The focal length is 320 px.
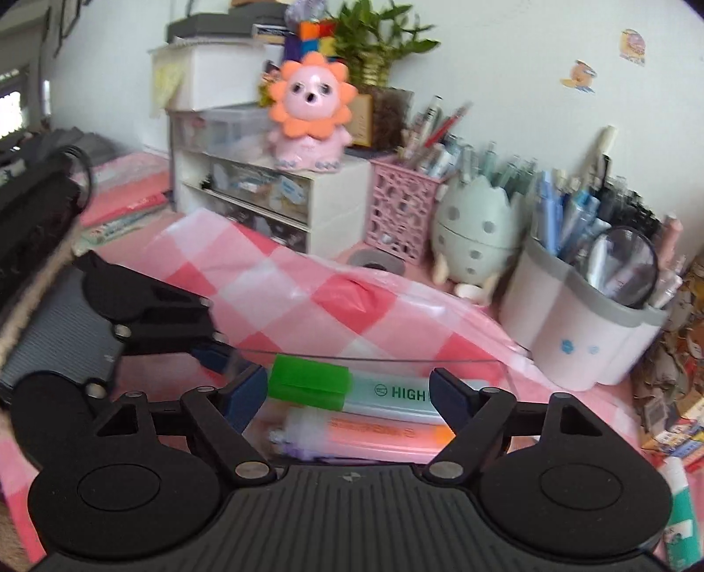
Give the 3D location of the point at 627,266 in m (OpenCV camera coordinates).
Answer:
(0.206, -0.023, 0.179)

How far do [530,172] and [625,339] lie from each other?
16.1cm

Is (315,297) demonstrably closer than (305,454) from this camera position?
No

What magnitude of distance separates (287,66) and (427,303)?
0.788 ft

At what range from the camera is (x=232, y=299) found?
26.4 cm

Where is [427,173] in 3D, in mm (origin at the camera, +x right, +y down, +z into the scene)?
(74, -119, 296)

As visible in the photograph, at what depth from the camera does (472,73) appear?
0.27 meters

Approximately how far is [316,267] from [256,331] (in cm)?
8.1

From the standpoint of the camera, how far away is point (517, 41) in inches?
8.73

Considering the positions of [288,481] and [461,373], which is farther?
[461,373]

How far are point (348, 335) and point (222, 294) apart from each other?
0.11m

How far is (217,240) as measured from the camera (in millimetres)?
298

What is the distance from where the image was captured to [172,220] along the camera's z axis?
0.39 metres

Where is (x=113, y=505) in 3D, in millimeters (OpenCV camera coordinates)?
(-39, 34, 35)

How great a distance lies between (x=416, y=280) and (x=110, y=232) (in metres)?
0.54

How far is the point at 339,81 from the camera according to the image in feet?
0.77

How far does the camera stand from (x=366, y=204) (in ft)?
1.15

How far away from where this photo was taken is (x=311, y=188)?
0.26 metres

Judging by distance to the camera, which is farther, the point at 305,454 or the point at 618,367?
the point at 618,367

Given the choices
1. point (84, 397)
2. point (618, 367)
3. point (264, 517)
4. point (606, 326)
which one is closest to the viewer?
point (264, 517)

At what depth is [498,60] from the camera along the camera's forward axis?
0.803ft

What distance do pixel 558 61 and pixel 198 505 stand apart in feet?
1.27

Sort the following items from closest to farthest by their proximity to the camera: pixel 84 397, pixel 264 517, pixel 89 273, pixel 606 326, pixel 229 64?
pixel 264 517
pixel 84 397
pixel 89 273
pixel 606 326
pixel 229 64
